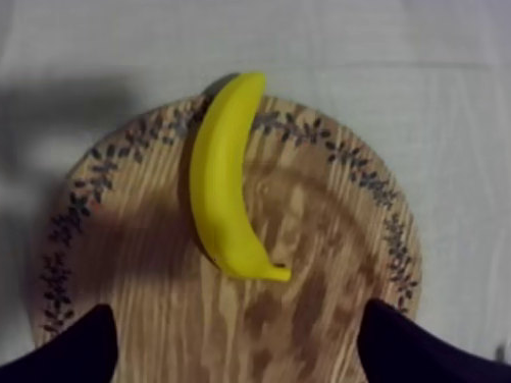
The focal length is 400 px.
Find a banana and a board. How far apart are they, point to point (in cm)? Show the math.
Banana: at (225, 194), depth ≈ 27.6 cm
Board: at (315, 316), depth ≈ 32.9 cm
Difference across the image ≈ 13.2 cm
Depth difference = 32.9 - 27.6 = 5.3 cm
Total distance = sqrt(difference across the image^2 + depth difference^2) = sqrt(13.2^2 + 5.3^2) = 14.2 cm
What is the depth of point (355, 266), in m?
0.333
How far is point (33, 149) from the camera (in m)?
0.282
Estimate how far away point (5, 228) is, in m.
0.278
